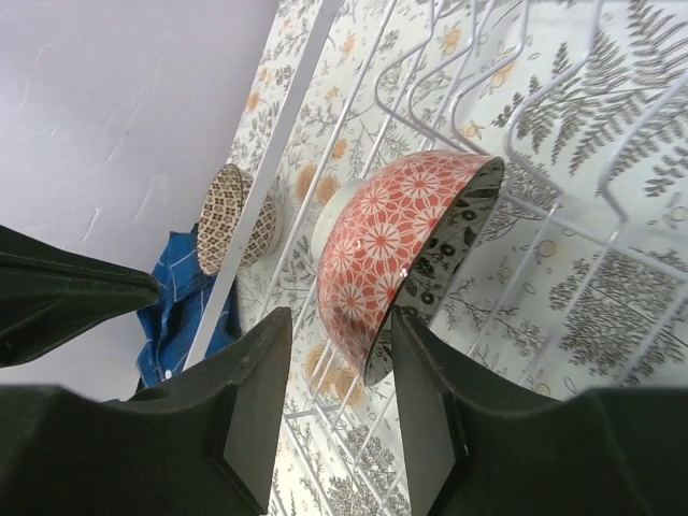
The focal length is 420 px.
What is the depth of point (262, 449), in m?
0.100
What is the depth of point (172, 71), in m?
0.577
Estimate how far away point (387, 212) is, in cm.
15.3
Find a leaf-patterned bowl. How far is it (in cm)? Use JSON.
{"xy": [402, 235], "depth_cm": 14.6}
